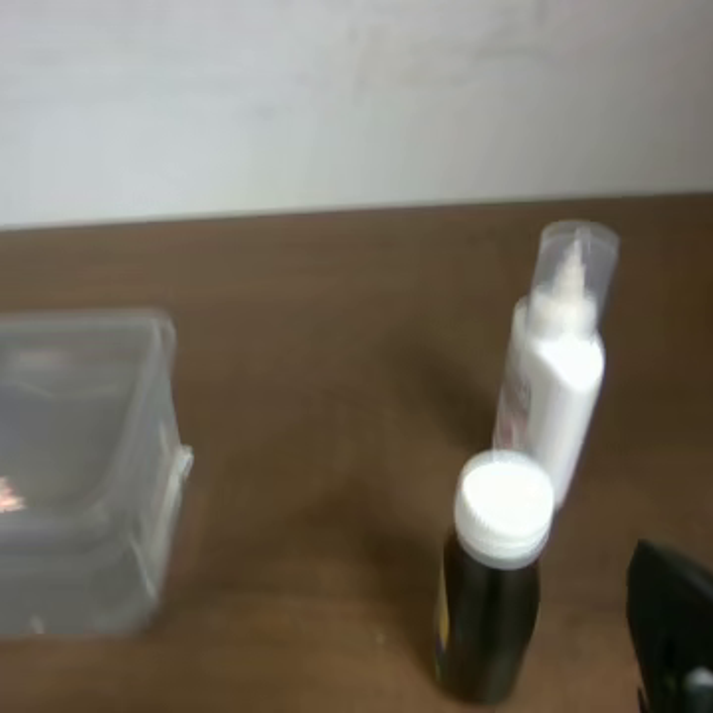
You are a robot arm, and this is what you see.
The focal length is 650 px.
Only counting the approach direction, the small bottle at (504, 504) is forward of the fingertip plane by 0.094 m.
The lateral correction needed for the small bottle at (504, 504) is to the right.
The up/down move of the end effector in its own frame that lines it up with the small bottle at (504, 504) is 0.056 m down.
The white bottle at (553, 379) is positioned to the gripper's right.
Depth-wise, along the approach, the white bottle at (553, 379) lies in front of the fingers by 0.176 m.
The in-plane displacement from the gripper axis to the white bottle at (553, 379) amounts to 0.122 m right and 0.053 m down.
